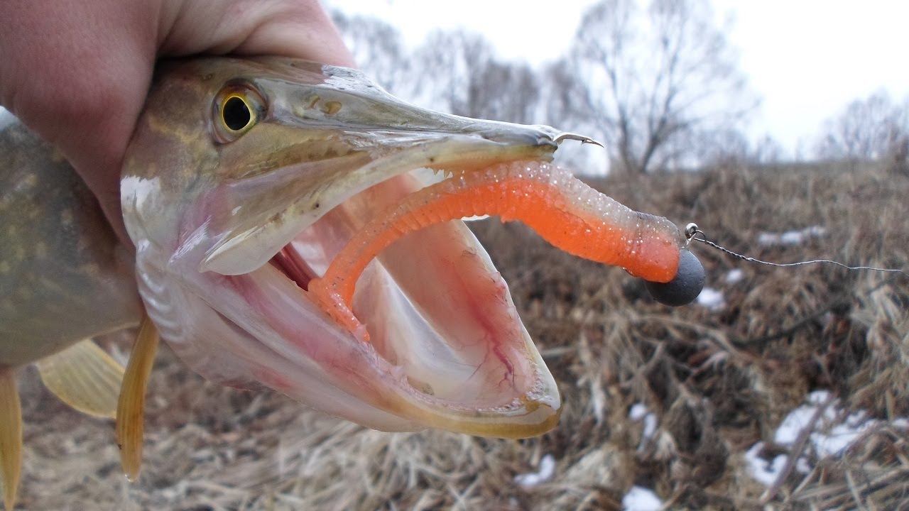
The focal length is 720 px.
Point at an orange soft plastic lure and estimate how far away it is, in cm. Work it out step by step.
Pixel: (511, 202)
Opposite edges: (309, 284), (669, 221)
Size in the image = sqrt((669 - 309)^2 + (284 - 221)^2) = 365 px
True size ≈ 7.5 cm
Distance from the camera = focal length * true size / size in the image = 720 * 7.5 / 365 = 14.8 cm
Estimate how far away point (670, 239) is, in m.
0.156
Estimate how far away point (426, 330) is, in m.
0.173
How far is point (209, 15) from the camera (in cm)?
19.6
